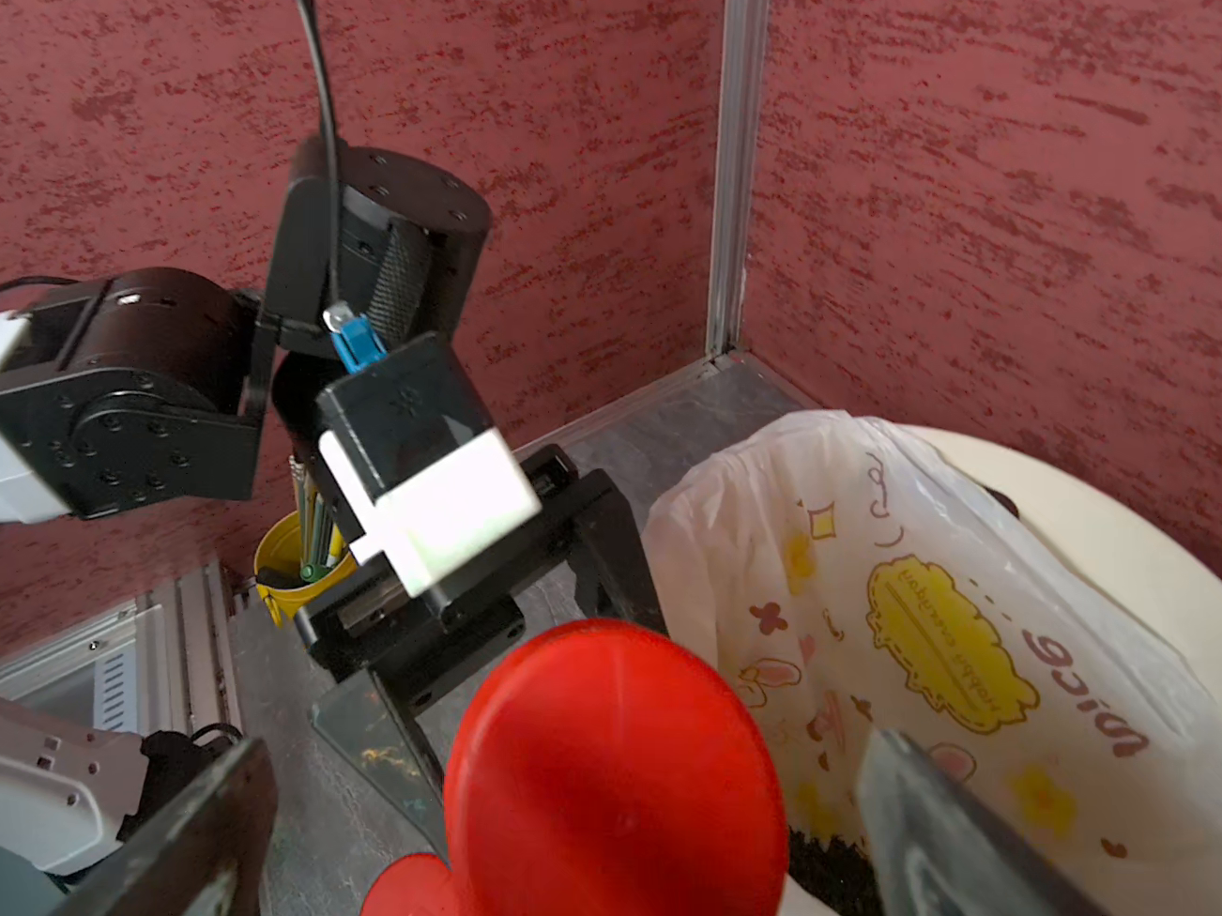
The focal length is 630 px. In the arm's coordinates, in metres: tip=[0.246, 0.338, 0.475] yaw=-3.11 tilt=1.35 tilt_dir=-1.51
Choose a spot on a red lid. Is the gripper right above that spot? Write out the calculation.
Red lid: at (614, 788)
Where the gripper would land: (581, 841)
Gap right in the image ≈ 0.006 m
Gap up in the image ≈ 0.007 m
Image right, in the arm's axes = (cos(yaw), sin(yaw)) = (cos(-3.11), sin(-3.11)) = (-1.000, -0.032)
Image up, in the arm's axes = (-sin(yaw), cos(yaw)) = (0.032, -1.000)
Move = gap right * image right + gap up * image up = 0.006 * (-1.000, -0.032) + 0.007 * (0.032, -1.000) = (-0.006, -0.007) m
Goal = tip + move = (0.246, 0.338) + (-0.006, -0.007) = (0.240, 0.331) m
Distance to move = sqrt((-0.006)^2 + (-0.007)^2) = 0.009 m
Lined up (within 0.02 m)? 0.009 < 0.02, so yes
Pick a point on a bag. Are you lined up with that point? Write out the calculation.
Bag: at (877, 604)
Where the gripper would land: (581, 841)
Gap right in the image ≈ 0.162 m
Gap up in the image ≈ 0.193 m
Image right, in the arm's axes = (cos(yaw), sin(yaw)) = (cos(-3.11), sin(-3.11)) = (-1.000, -0.032)
Image up, in the arm's axes = (-sin(yaw), cos(yaw)) = (0.032, -1.000)
Move = gap right * image right + gap up * image up = 0.162 * (-1.000, -0.032) + 0.193 * (0.032, -1.000) = (-0.156, -0.198) m
Goal = tip + move = (0.246, 0.338) + (-0.156, -0.198) = (0.090, 0.140) m
Distance to move = sqrt((-0.156)^2 + (-0.198)^2) = 0.252 m
Lined up (within 0.02 m)? 0.252 >= 0.02, so no
